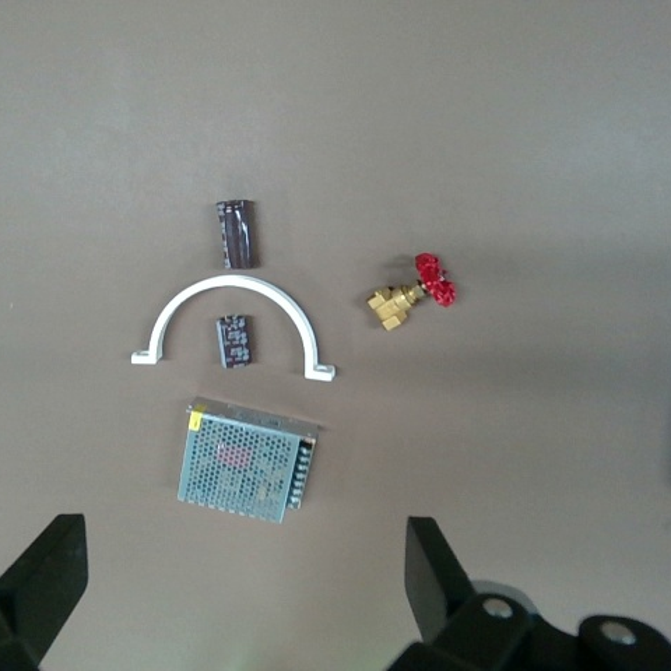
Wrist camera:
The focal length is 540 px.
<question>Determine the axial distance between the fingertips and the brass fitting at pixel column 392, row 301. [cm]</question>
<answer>33.7 cm</answer>
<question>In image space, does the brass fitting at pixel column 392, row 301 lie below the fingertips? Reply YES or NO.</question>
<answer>NO</answer>
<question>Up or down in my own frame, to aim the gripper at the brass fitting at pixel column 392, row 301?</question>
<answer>up</answer>
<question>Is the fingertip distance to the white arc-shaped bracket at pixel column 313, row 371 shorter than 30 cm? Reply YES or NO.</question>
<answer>NO</answer>
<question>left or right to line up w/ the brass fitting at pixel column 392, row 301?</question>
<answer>right</answer>
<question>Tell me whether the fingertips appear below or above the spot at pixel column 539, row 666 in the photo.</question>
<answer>above</answer>
